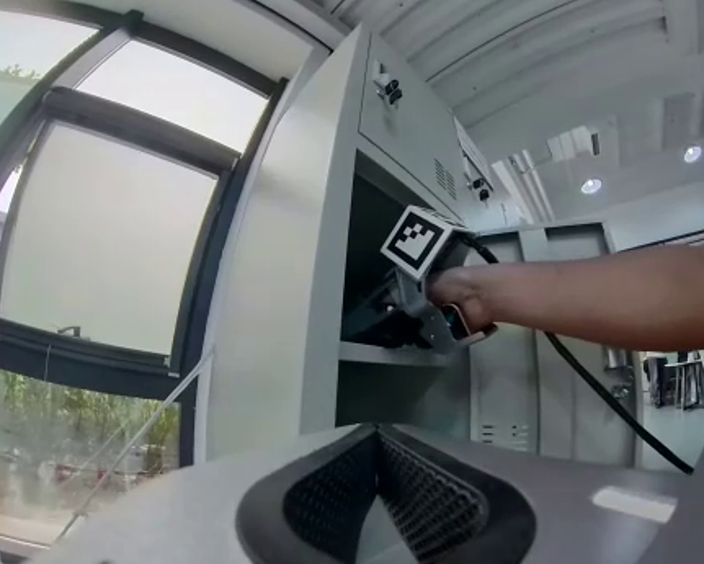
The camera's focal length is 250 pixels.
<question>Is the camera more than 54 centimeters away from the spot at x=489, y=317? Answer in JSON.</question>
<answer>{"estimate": false}</answer>
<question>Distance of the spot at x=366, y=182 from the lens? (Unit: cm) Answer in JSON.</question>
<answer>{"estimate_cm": 31.2}</answer>
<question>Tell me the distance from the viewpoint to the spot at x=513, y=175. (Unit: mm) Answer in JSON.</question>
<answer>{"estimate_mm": 4075}</answer>
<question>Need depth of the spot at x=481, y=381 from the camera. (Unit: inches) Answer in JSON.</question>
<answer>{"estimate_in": 12.6}</answer>
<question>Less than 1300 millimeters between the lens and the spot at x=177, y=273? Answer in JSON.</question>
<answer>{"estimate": true}</answer>
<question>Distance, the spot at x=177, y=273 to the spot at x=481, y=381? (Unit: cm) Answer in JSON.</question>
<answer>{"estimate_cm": 92.7}</answer>
